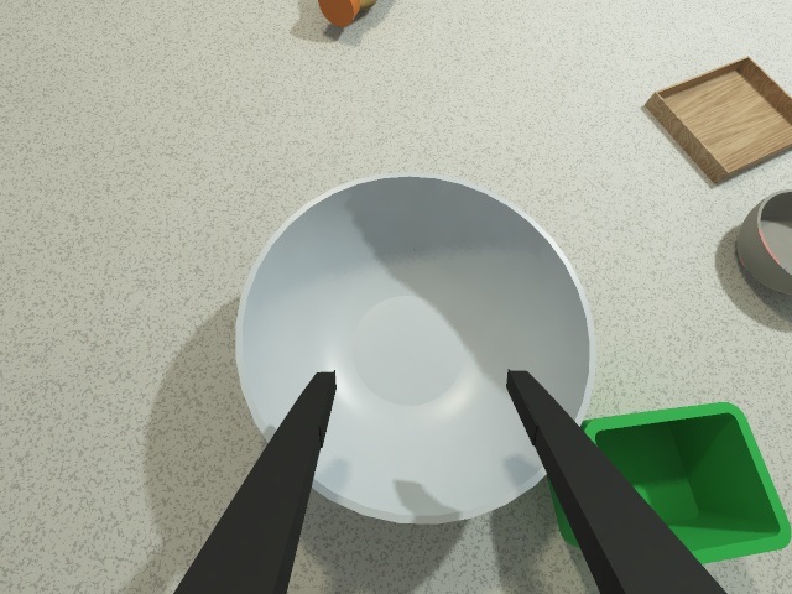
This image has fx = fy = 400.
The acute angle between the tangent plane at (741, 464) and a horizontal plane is 90 deg.
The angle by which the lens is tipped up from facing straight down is 21 deg.
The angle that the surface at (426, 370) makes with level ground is 0 deg.
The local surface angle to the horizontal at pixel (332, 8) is 90 deg.
